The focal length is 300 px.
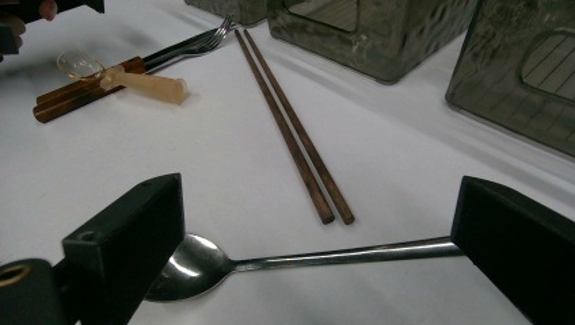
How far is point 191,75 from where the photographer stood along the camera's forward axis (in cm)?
27.4

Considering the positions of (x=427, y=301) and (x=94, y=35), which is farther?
(x=94, y=35)

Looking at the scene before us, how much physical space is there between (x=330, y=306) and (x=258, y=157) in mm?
100

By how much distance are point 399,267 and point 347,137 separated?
89mm

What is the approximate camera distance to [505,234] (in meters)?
0.073

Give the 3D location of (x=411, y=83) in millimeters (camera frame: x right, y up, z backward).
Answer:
(94, 60, -222)

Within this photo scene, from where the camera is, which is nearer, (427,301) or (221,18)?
(427,301)

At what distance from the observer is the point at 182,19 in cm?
36.7

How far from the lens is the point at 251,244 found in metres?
0.153

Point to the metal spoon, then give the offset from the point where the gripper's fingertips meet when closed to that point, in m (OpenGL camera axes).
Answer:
(271,260), offset (-0.016, -0.042, -0.032)

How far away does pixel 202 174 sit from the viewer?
0.190m

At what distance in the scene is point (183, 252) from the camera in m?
0.152

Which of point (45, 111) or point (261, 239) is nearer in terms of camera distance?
point (261, 239)

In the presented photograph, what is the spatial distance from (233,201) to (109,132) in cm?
13.6

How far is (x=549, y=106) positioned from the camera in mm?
155

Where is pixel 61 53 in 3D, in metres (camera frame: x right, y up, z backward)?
(-0.268, 0.130, -0.348)

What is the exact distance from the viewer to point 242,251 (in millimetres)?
151

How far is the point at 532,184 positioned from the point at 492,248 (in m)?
0.106
